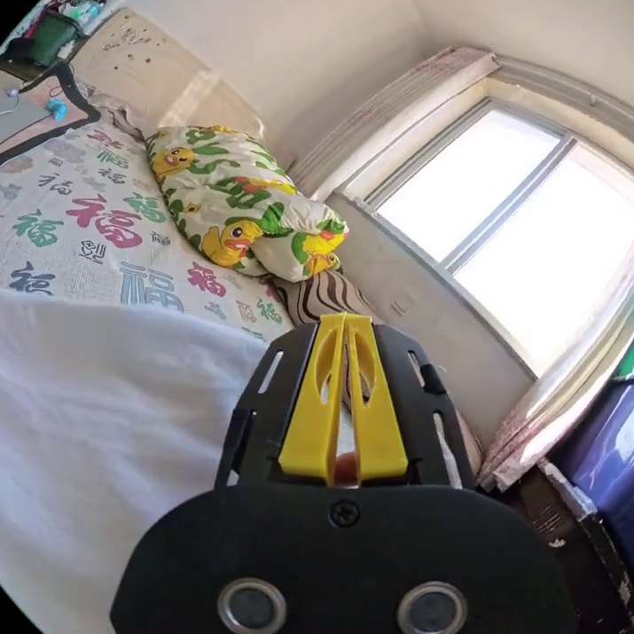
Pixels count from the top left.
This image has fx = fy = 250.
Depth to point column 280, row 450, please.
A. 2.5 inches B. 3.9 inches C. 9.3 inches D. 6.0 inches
A.
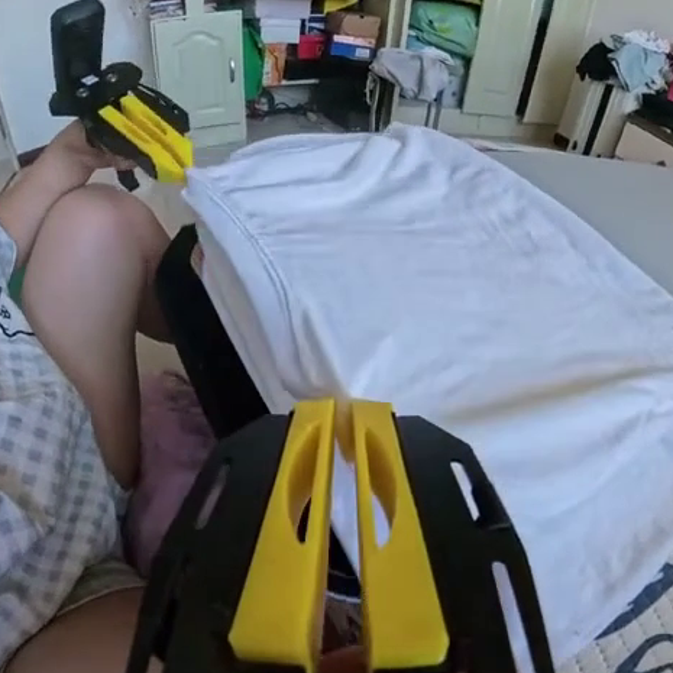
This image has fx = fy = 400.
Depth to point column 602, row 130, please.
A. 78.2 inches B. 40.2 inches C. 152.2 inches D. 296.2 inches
A.
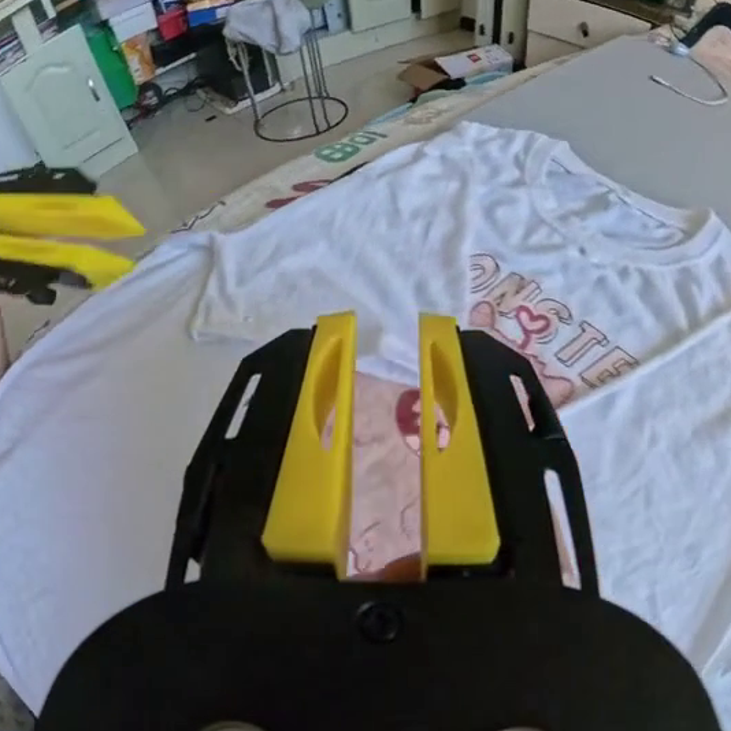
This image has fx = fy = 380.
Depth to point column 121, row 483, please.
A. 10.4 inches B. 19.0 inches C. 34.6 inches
A.
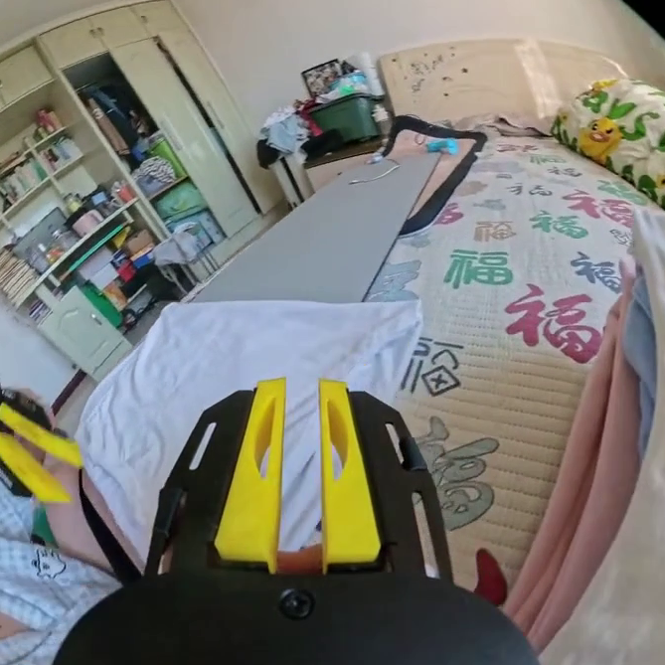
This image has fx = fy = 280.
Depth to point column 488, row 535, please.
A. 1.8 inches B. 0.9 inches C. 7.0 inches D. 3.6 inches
C.
